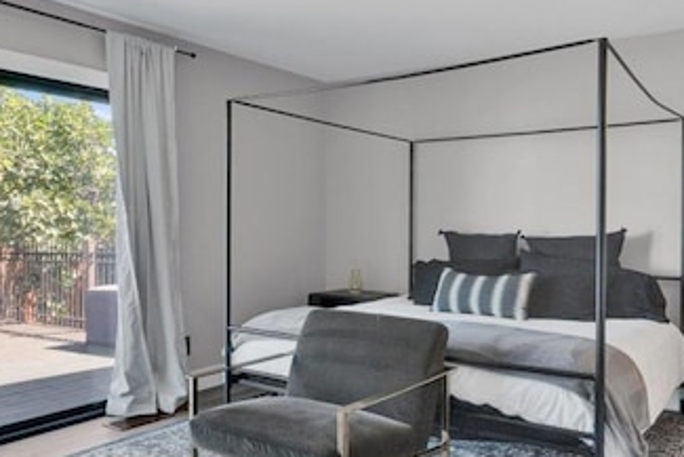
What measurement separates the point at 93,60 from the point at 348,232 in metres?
2.59

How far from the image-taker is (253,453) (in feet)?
8.08

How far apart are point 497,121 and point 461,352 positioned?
249 centimetres

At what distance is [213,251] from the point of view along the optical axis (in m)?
4.82

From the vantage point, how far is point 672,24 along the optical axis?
4.25 meters

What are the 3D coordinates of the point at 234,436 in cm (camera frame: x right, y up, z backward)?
(-41, -79, -251)

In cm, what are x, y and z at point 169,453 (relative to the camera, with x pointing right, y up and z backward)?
(-90, -118, -345)

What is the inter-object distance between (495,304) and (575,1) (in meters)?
1.76

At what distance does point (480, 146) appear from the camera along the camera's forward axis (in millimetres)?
5110

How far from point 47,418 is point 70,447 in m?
0.47

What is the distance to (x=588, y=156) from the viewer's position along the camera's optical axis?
4632mm

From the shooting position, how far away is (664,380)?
338 cm

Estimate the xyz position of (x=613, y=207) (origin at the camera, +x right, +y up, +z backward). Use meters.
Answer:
(1.82, 0.14, -4.56)

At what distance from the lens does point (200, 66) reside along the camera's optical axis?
15.5 ft

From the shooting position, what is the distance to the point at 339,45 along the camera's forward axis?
15.4ft

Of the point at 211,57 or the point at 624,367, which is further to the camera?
the point at 211,57

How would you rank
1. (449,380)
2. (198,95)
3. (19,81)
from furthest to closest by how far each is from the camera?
(198,95)
(19,81)
(449,380)

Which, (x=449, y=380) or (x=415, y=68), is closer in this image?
(x=449, y=380)

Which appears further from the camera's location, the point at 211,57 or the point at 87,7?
the point at 211,57

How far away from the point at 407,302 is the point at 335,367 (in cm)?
186

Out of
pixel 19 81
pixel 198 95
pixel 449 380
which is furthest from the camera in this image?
pixel 198 95

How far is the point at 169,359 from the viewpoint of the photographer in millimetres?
4244

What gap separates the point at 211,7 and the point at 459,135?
223 cm
